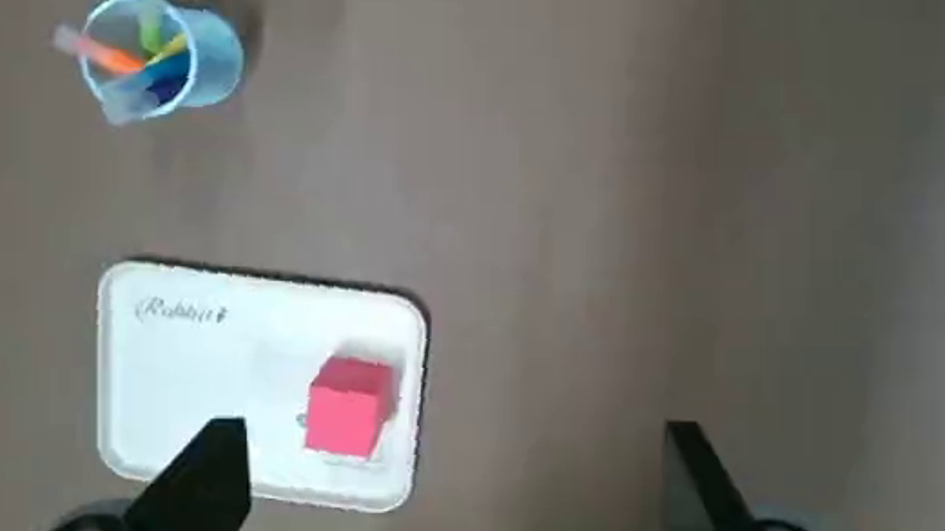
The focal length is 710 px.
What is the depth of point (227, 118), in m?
0.622
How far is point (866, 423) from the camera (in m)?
0.649
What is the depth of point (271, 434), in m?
0.676
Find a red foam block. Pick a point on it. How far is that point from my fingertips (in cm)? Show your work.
Where the fingertips would meet: at (459, 432), depth: about 15.6 cm
Red foam block: at (352, 408), depth: about 60.0 cm
Ahead = object depth - fingertip depth = 60.0 - 15.6 = 44.4 cm
Right of the fingertips: about -11.4 cm
Down from the fingertips: about 12.4 cm
Distance = sqrt(ahead^2 + right^2 + down^2) = sqrt(44.4^2 + (-11.4)^2 + 12.4^2) = 47.5 cm
